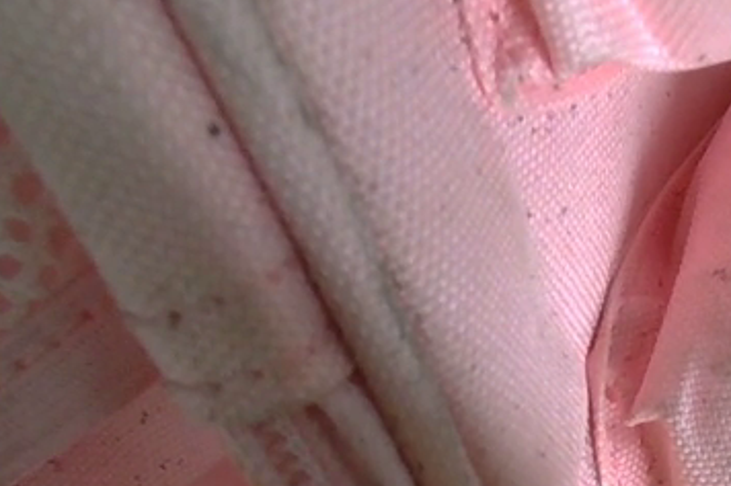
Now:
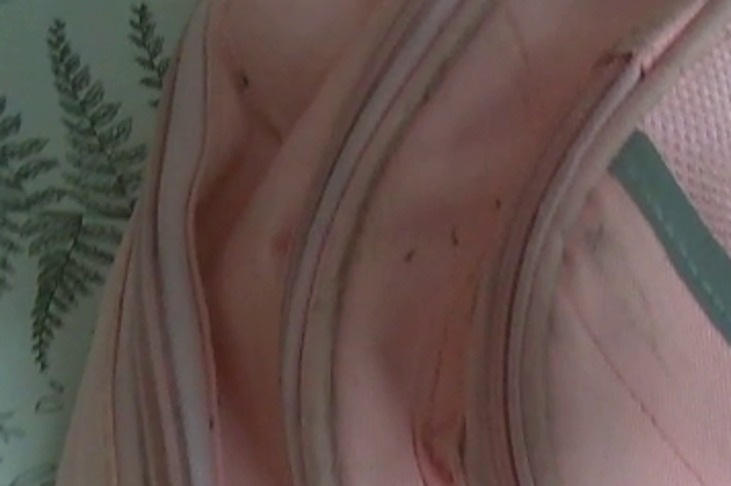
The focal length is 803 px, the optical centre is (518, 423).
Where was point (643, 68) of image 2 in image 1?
moved
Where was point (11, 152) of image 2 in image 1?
out of view
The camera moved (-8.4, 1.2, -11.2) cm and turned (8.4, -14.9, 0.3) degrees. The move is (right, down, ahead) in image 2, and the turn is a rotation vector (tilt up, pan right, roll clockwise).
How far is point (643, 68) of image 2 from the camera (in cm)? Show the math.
In image 1: it moved, so can't triangulate
Depth ≈ 12.6 cm
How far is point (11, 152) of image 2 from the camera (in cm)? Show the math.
In image 1: out of view, so can't triangulate
Depth ≈ 17.0 cm
